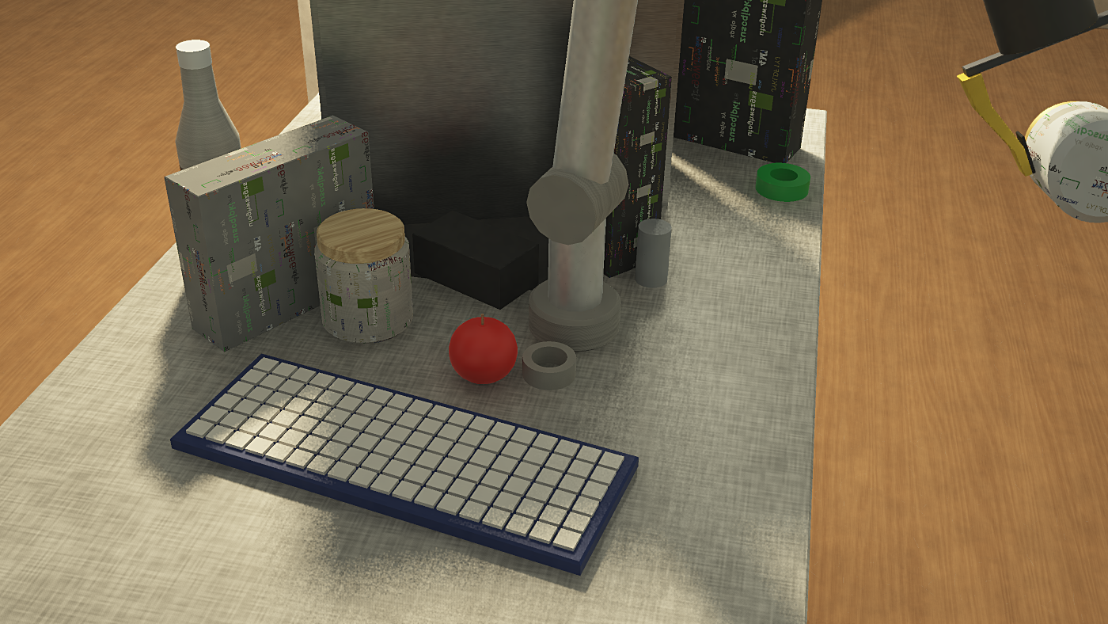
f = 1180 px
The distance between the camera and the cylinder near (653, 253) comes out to 1.16m.
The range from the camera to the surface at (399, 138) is 1.22m.
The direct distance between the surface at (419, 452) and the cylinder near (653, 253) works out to 0.35m.
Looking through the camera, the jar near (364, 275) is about 1.05m away.
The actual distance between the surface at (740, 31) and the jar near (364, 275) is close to 0.58m.
